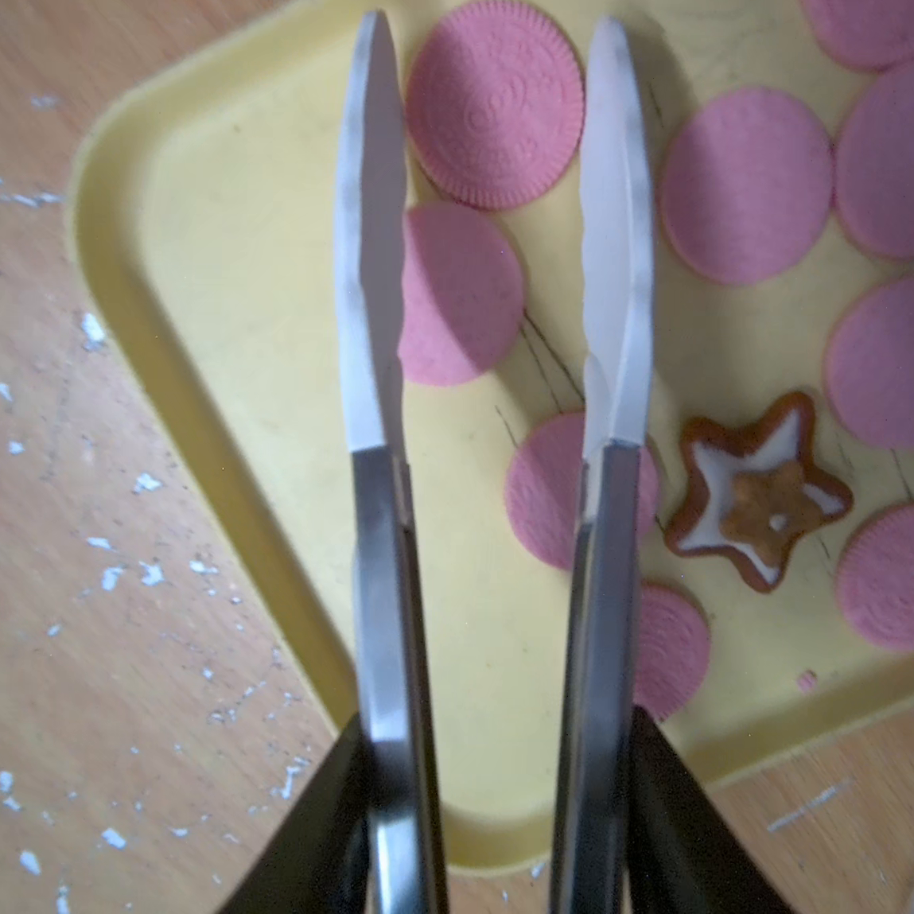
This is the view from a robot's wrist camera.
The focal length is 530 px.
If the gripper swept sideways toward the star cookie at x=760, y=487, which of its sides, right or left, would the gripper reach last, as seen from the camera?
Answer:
right
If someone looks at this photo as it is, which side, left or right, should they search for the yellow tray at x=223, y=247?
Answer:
left
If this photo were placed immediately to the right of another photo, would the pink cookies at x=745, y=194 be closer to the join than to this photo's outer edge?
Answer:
no
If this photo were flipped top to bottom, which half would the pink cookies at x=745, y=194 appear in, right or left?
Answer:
right
